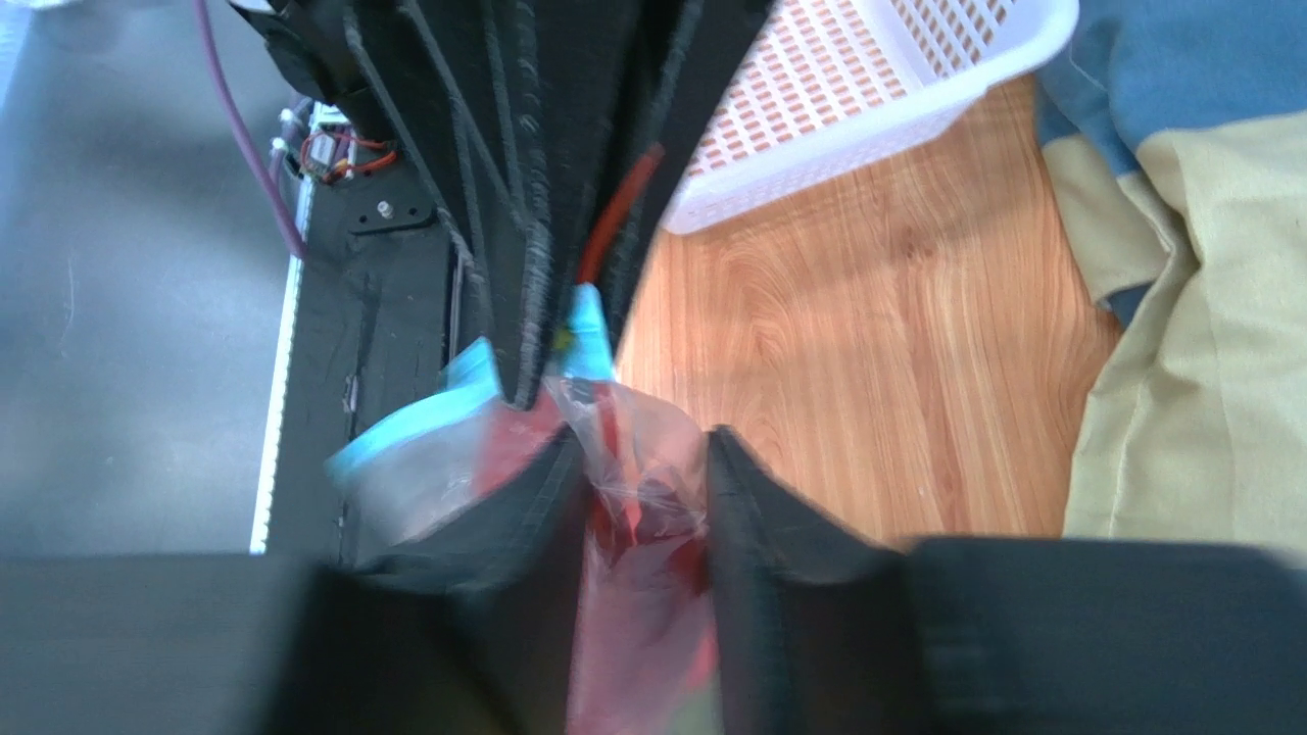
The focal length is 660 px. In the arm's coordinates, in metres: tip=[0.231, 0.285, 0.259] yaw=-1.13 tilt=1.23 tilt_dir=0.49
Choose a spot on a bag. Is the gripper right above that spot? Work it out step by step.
Bag: pixel (637, 497)
Going straight down, the gripper lands at: (642, 440)
Gap right in the picture ≈ 0.003 m
Gap up in the picture ≈ -0.016 m
Picture right, in the arm's axes = (cos(yaw), sin(yaw)) = (cos(-1.13), sin(-1.13)) = (0.427, -0.904)
Picture up, in the arm's axes = (-sin(yaw), cos(yaw)) = (0.904, 0.427)
Move = gap right · picture right + gap up · picture up = 0.003 · (0.427, -0.904) + (-0.016) · (0.904, 0.427) = (-0.013, -0.010) m
Goal = tip + move = (0.231, 0.285) + (-0.013, -0.010) = (0.218, 0.275) m
Distance to move = √((-0.013)² + (-0.010)²) = 0.016 m
Lined up (within 0.02 m)? 0.016 < 0.02, so yes
